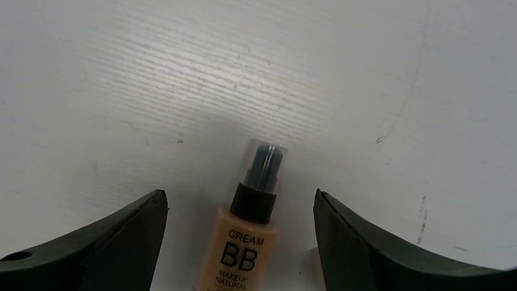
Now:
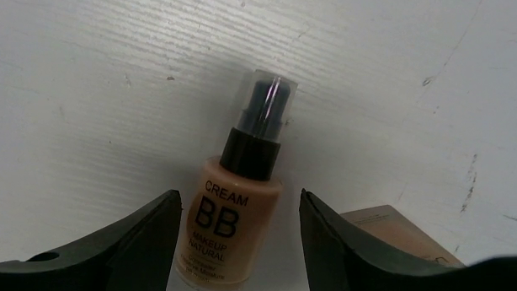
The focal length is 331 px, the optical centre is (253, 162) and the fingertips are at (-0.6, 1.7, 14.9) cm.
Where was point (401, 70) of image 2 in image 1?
[358, 132]
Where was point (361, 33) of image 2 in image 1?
[325, 105]
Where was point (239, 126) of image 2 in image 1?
[244, 182]
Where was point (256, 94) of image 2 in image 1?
[257, 158]
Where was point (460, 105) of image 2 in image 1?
[407, 158]
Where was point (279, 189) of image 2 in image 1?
[276, 230]
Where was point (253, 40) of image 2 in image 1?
[243, 112]
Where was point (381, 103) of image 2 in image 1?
[345, 157]
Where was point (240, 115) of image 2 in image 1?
[245, 174]
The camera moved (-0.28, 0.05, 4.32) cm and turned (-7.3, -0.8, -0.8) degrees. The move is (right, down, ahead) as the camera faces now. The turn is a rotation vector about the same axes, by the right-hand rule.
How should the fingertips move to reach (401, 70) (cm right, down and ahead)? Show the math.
In image 1: (358, 132)
Lens distortion: small
Without the rotation = (358, 132) rotated by (7.3, 0.8, 0.8) degrees = (366, 90)
Parallax in x = 366 - 401 = -35 px
Pixels from centre = 366 - 253 = 113 px
Depth = (focal length * move right - pixels from centre * move ahead) / parallax = (331 * (-0.28) - 113 * 4.32) / (-35) = (-92.68 - 488.16) / (-35) = -580.84 / (-35) = 16.6 cm
Right of the camera = (x - centre x) * depth / focal length = (401 - 253) * 16.6 / 331 = 7.4 cm
Down from the camera = (y - centre y) * depth / focal length = (70 - 162) * 16.6 / 331 = -4.6 cm
Offset = (right, down, depth) - fingertips = (7.4, -4.6, 16.6) - (-0.6, 1.7, 14.9) = (8.0, -6.3, 1.7) cm
If I closed now, would that point be between the fingertips? no
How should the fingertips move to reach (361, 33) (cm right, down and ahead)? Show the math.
In image 1: (325, 105)
Lens distortion: small
Without the rotation = (325, 105) rotated by (7.3, 0.8, 0.8) degrees = (333, 61)
Parallax in x = 333 - 361 = -28 px
Pixels from centre = 333 - 253 = 80 px
Depth = (focal length * move right - pixels from centre * move ahead) / parallax = (331 * (-0.28) - 80 * 4.32) / (-28) = (-92.68 - 345.6) / (-28) = -438.28 / (-28) = 15.7 cm
Right of the camera = (x - centre x) * depth / focal length = (361 - 253) * 15.7 / 331 = 5.1 cm
Down from the camera = (y - centre y) * depth / focal length = (33 - 162) * 15.7 / 331 = -6.1 cm
Offset = (right, down, depth) - fingertips = (5.1, -6.1, 15.7) - (-0.6, 1.7, 14.9) = (5.7, -7.8, 0.8) cm
If I closed now, would that point be between the fingertips? no
